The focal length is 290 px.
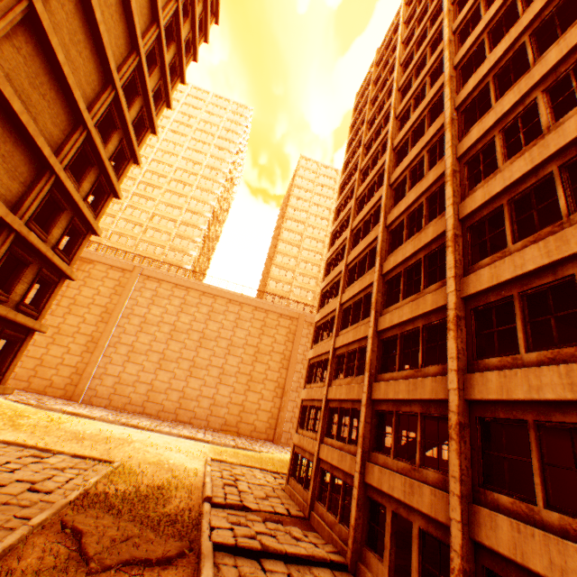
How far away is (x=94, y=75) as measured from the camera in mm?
13609

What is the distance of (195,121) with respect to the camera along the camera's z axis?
214 feet

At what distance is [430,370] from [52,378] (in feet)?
138

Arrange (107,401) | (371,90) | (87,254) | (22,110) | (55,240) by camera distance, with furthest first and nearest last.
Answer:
1. (87,254)
2. (107,401)
3. (371,90)
4. (55,240)
5. (22,110)

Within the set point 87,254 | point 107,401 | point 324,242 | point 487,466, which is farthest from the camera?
point 324,242

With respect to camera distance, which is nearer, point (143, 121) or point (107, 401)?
point (143, 121)

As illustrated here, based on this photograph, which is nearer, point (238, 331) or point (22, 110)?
point (22, 110)

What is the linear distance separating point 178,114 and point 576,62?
73312 mm

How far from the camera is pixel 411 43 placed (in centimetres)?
2067

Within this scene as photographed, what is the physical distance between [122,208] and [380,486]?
5916cm

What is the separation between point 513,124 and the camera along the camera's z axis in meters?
10.0

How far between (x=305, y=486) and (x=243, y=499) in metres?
3.66

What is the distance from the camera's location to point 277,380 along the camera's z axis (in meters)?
41.0

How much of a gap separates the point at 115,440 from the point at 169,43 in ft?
93.3

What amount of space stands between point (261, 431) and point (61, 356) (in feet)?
87.2

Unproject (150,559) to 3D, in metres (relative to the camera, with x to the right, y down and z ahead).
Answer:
(-4.12, 8.07, 8.59)

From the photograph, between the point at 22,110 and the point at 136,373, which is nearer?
the point at 22,110

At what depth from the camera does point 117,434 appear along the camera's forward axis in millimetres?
22328

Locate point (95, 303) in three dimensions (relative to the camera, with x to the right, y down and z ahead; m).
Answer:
(-25.79, 1.98, 38.47)

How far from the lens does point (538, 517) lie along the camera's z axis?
554 centimetres

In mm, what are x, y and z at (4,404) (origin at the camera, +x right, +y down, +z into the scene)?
(-22723, 9255, 23047)

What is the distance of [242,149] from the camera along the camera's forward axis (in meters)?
72.1

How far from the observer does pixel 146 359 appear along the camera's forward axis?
37.7m
